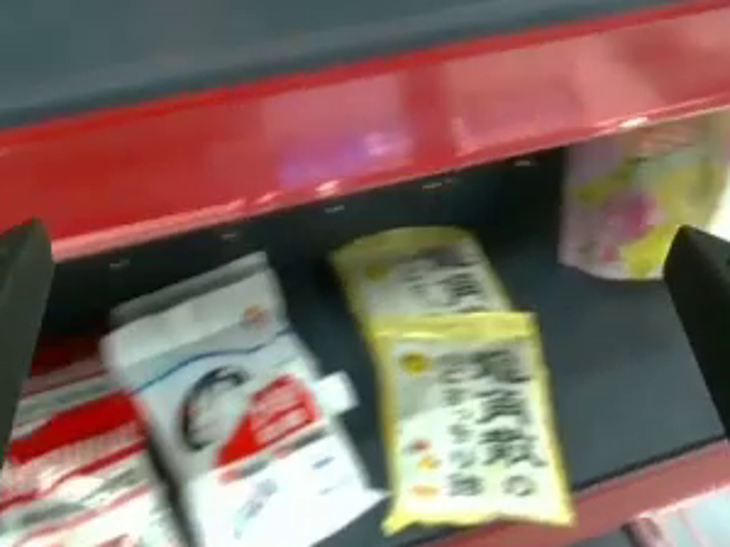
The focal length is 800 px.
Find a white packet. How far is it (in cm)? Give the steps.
Pixel: (211, 360)
Endpoints: (166, 465), (346, 383)
Apparent span = √((346 - 166)² + (465 - 383)²) = 198 px
Actual span ≈ 15.1 cm
Distance = focal length × actual span / apparent span = 800 × 15.1 / 198 = 61.0 cm
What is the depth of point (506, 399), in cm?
62.2
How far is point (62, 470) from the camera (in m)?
0.560
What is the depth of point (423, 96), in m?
0.260
